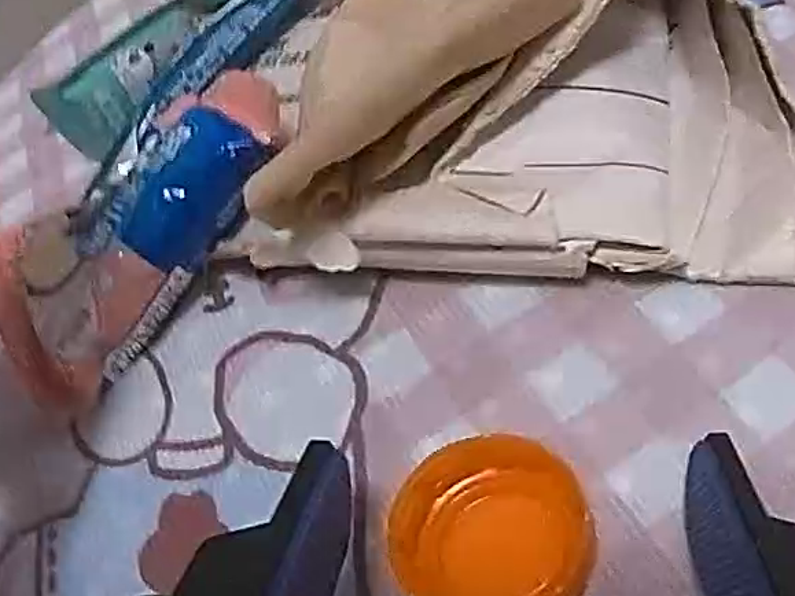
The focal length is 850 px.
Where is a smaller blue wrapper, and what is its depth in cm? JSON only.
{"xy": [186, 181], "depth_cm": 16.3}
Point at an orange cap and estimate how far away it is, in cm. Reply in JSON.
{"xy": [494, 539], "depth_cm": 12.2}
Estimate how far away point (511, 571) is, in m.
0.118
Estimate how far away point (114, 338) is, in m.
0.162
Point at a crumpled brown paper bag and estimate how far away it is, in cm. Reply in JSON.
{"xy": [584, 127], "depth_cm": 16.8}
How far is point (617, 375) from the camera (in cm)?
14.4
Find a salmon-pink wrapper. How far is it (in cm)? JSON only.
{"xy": [48, 305], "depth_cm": 16.0}
